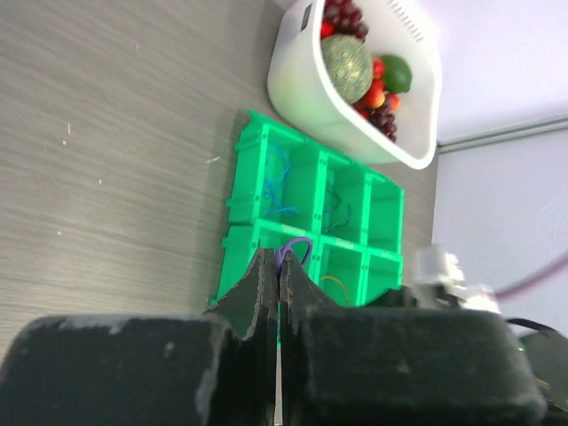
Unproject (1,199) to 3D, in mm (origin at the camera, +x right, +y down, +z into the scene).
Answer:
(-287, -16, 349)

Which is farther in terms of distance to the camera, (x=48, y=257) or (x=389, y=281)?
(x=389, y=281)

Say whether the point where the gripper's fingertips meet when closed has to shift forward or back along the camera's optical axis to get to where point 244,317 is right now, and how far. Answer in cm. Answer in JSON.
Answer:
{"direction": "back", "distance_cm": 7.1}

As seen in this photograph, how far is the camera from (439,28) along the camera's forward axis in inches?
25.87

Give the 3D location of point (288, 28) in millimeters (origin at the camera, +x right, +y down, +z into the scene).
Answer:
(7, -304, 566)

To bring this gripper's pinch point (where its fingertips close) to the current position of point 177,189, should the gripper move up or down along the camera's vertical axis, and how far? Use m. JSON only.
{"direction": "up", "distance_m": 0.053}

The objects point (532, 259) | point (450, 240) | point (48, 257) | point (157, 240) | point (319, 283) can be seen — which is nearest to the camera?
point (48, 257)

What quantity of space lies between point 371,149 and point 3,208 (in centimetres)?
51.7

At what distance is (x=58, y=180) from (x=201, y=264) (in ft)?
0.662

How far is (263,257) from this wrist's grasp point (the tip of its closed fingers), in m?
0.018

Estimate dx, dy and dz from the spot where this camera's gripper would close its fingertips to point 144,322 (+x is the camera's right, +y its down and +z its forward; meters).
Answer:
(-0.010, -0.008, -0.115)

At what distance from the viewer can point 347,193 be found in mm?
643

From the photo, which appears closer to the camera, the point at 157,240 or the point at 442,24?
the point at 157,240

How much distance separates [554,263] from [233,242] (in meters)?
0.726

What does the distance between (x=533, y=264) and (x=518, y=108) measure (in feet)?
1.213

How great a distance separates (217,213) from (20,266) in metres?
0.241

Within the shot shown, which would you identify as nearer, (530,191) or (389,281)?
(389,281)

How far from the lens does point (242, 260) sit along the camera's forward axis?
1.498 feet

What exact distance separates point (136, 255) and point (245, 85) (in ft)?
1.031

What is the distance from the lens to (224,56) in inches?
21.26

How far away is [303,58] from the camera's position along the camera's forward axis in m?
0.491

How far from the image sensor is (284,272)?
11.4cm

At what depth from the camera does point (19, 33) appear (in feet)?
1.208

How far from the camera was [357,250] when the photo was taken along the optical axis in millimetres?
585

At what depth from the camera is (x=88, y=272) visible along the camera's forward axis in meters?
0.396

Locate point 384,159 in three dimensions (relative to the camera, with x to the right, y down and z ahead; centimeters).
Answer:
(18.1, -10.1, 63.0)

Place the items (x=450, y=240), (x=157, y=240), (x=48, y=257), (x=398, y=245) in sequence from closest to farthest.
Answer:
1. (x=48, y=257)
2. (x=157, y=240)
3. (x=398, y=245)
4. (x=450, y=240)
